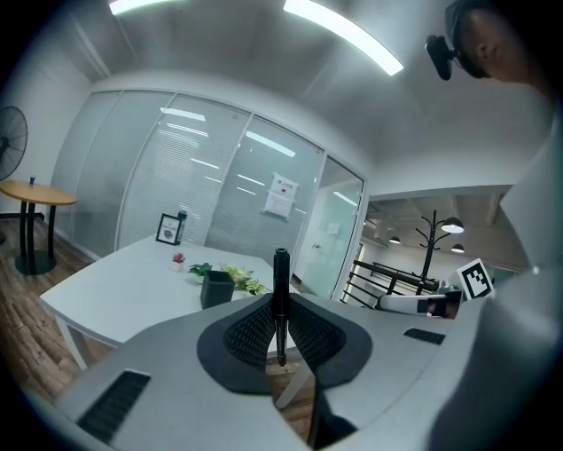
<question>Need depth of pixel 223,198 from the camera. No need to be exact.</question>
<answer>140 cm</answer>
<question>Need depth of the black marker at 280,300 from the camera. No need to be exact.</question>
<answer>10 cm</answer>
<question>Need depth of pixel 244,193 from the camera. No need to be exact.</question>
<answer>147 cm</answer>
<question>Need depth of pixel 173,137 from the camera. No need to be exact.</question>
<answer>115 cm</answer>
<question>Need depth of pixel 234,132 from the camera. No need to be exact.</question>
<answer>139 cm</answer>
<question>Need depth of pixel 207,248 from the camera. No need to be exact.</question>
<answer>105 cm</answer>
